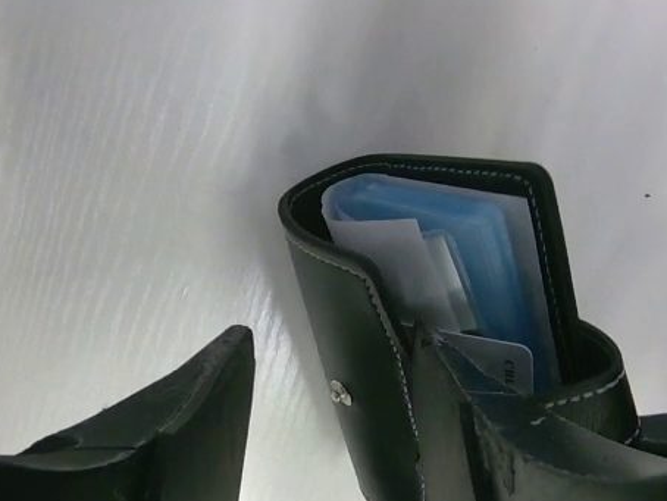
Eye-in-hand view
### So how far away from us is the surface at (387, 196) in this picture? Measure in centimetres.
14.9 cm

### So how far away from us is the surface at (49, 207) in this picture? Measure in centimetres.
15.7 cm

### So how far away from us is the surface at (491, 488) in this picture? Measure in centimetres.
7.2 cm

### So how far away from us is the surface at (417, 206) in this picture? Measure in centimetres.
14.2 cm

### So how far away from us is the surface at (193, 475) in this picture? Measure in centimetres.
8.6 cm

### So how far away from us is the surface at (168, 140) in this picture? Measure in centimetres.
16.3 cm

